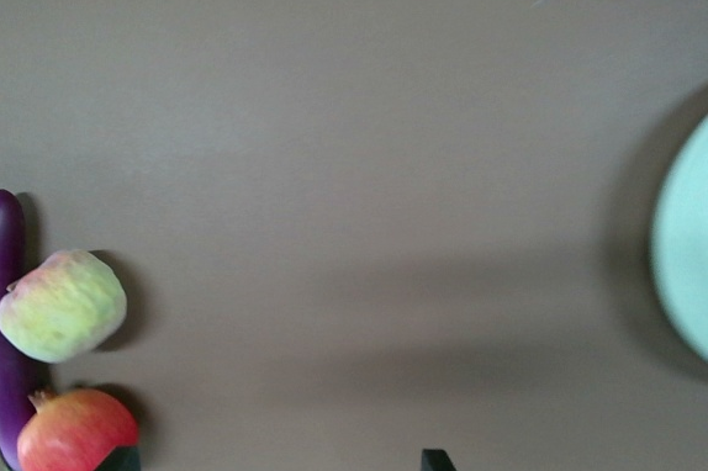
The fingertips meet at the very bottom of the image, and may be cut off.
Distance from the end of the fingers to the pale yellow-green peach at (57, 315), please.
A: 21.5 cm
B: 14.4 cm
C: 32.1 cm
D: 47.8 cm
A: 21.5 cm
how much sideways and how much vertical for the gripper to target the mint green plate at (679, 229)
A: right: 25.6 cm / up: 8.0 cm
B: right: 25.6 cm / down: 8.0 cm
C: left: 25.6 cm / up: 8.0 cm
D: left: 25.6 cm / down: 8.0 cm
A: right: 25.6 cm / up: 8.0 cm
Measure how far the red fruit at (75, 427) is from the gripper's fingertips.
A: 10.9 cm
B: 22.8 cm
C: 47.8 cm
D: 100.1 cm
B: 22.8 cm
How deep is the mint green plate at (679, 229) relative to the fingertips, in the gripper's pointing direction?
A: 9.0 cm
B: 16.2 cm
B: 16.2 cm
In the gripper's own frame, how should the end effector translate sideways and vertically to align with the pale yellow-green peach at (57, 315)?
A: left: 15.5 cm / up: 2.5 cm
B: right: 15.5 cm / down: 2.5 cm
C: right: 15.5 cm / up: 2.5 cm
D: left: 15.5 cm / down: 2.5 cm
A: left: 15.5 cm / up: 2.5 cm
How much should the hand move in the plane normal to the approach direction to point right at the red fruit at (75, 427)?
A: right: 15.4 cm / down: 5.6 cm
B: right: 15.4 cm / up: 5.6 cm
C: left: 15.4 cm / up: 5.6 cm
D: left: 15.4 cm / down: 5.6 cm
D: left: 15.4 cm / down: 5.6 cm
